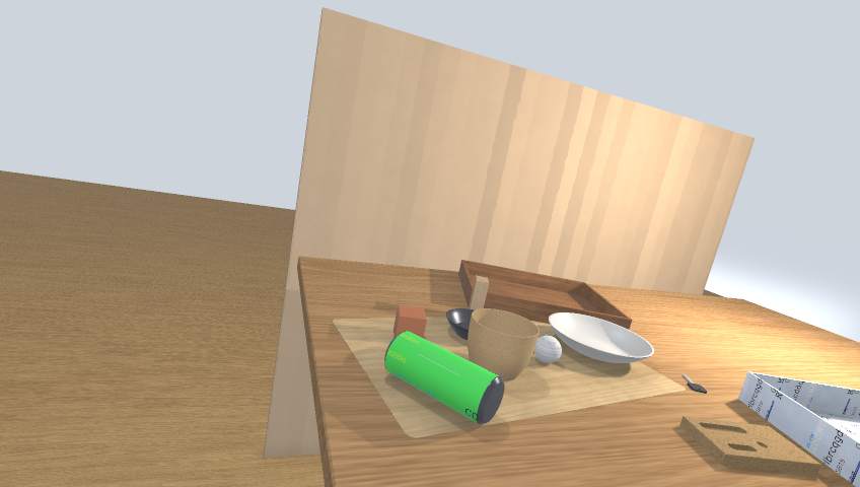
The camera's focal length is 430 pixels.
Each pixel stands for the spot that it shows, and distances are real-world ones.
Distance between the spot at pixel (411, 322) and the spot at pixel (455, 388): 17 cm
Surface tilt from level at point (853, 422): 0 degrees
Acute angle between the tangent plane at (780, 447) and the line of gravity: 90 degrees
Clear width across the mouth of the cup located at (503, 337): 9 cm
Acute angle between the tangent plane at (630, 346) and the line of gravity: 53 degrees
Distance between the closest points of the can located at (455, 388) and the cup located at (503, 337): 5 cm
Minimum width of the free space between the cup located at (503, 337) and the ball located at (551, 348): 4 cm
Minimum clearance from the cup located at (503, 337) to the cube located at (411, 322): 6 cm
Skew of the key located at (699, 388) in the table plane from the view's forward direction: 3 degrees
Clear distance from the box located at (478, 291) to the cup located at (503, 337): 11 cm
